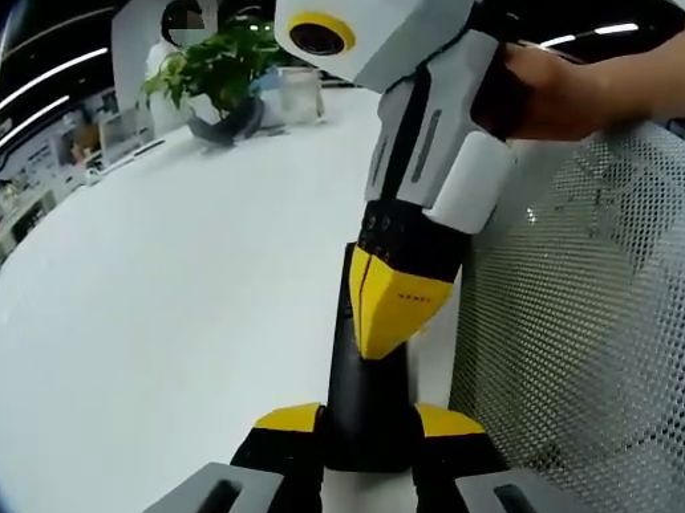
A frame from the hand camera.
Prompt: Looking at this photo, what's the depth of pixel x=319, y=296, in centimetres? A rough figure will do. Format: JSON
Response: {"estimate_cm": 19}

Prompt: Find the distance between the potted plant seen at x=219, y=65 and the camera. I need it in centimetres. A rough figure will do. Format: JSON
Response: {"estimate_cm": 47}

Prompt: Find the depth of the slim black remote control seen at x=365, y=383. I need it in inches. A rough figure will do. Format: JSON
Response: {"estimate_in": 5}

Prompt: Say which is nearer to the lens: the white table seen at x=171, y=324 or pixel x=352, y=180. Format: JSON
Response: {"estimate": "white table seen at x=171, y=324"}

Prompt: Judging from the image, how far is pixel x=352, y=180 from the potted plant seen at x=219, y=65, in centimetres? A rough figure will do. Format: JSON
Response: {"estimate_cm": 47}

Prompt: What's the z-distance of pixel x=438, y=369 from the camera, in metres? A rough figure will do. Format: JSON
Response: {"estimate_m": 0.13}

